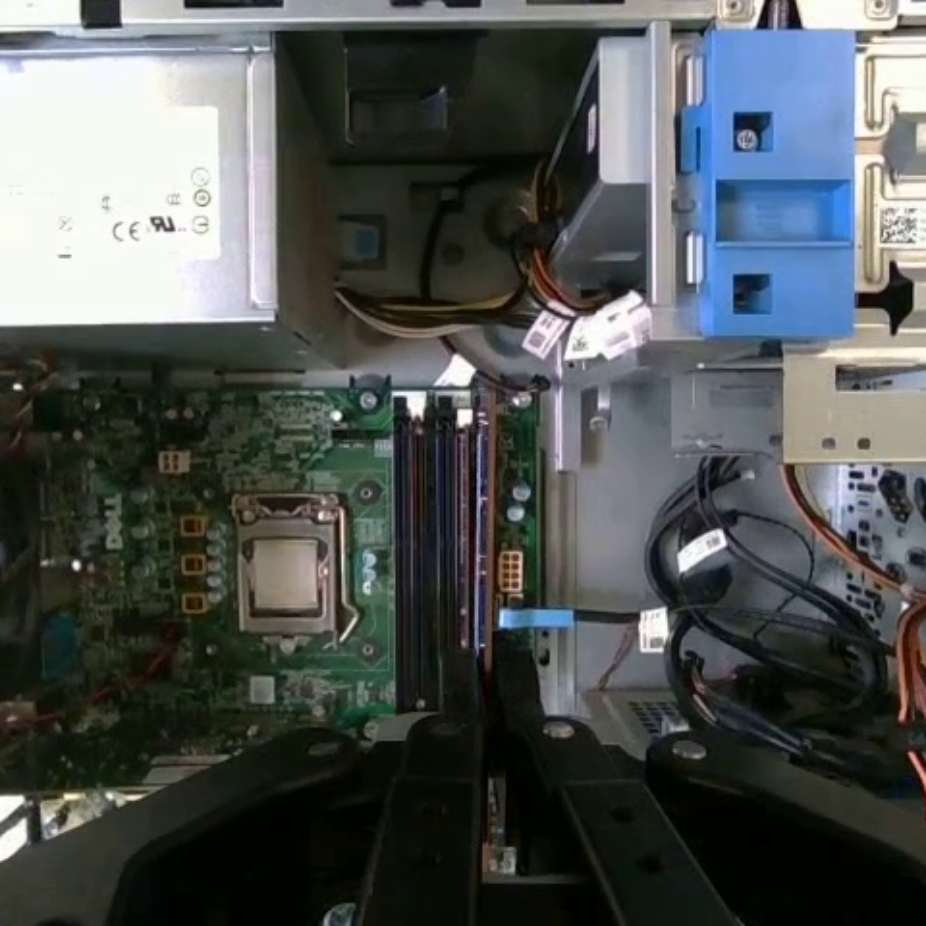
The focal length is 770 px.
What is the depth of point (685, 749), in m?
0.110
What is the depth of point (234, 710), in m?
0.367
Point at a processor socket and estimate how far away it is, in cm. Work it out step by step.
Location: (292, 535)
Endpoints: (289, 495), (298, 634)
Size in pixels = √((298 − 289)² + (634 − 495)²) = 139 px
True size ≈ 6.6 cm
Depth = focal length × true size / size in pixels = 770 × 6.6 / 139 = 36.6 cm
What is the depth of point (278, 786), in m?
0.099
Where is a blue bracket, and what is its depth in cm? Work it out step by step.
Location: (766, 145)
Endpoints: (699, 185), (853, 184)
Size in pixels = √((853 − 699)² + (185 − 184)²) = 154 px
True size ≈ 4.2 cm
Depth = focal length × true size / size in pixels = 770 × 4.2 / 154 = 21.0 cm
